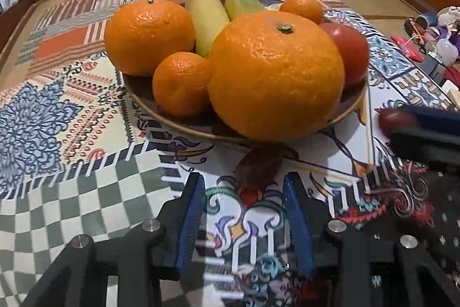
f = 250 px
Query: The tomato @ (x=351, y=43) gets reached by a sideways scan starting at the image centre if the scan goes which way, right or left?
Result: right
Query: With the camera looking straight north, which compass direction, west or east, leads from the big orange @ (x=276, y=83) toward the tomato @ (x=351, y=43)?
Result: east
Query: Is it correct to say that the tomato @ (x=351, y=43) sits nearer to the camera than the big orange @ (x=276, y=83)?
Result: no
